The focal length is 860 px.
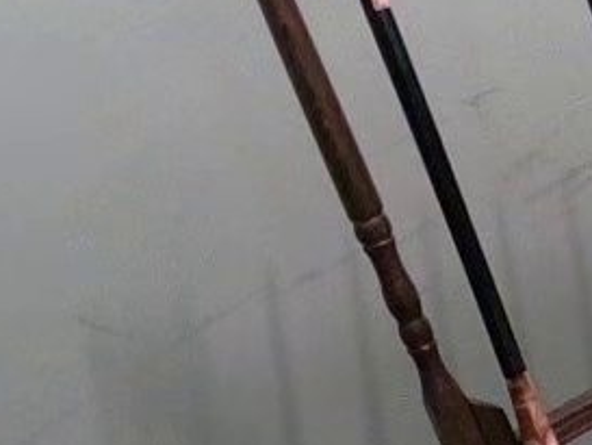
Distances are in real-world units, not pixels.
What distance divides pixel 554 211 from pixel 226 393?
0.186m

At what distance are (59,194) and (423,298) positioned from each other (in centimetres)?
17.3

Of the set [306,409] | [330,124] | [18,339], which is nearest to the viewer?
[330,124]

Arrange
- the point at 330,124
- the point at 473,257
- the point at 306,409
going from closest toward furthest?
the point at 330,124 → the point at 473,257 → the point at 306,409

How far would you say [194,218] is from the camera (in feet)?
1.261

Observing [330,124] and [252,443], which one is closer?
[330,124]

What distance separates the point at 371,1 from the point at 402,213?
14.3cm

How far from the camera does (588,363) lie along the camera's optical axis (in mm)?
433

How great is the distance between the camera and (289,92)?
391 millimetres

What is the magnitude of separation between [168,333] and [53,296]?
0.169 feet

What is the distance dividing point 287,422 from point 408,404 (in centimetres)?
6.1

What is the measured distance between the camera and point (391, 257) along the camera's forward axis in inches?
10.66

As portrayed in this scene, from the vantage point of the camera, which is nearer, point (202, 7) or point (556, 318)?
point (202, 7)

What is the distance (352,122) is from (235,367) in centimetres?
12.5

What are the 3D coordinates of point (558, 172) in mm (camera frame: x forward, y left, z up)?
(425, -133, 25)

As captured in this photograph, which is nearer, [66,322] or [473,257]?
[473,257]

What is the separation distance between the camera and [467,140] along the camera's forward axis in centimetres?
41.3

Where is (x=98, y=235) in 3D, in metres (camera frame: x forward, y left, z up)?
(0.375, 0.084, -0.006)

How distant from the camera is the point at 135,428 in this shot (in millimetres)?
383

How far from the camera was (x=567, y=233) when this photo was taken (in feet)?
1.403

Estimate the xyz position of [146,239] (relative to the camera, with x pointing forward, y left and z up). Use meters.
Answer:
(0.380, 0.065, -0.008)

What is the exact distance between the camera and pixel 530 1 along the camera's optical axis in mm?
417

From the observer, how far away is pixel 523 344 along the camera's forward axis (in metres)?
0.421
